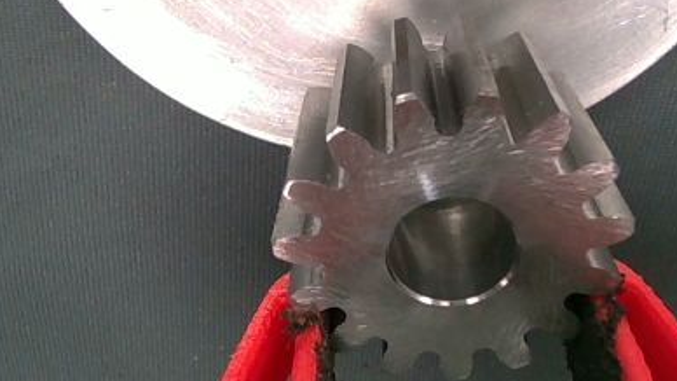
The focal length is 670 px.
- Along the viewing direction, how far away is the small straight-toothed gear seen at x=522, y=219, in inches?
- 3 in
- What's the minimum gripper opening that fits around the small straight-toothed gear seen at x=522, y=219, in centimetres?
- 4 cm
